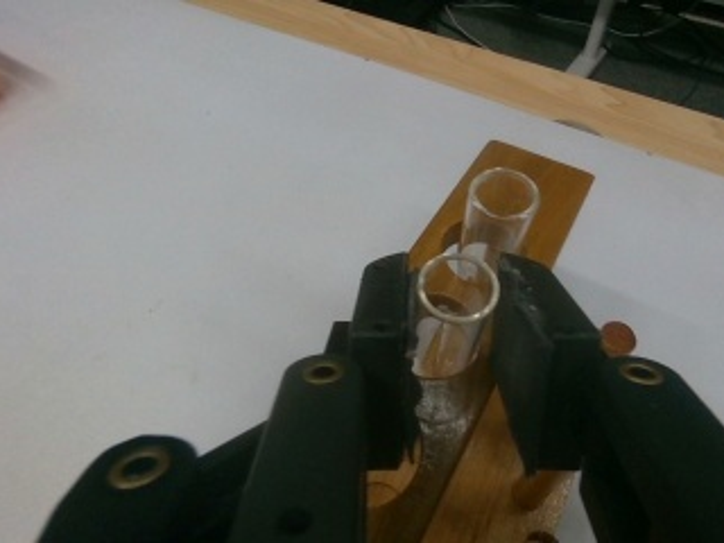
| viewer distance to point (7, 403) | 200 mm |
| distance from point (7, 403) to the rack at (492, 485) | 184 mm |
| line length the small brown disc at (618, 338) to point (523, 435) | 58 mm |
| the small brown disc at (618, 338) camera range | 122 mm |
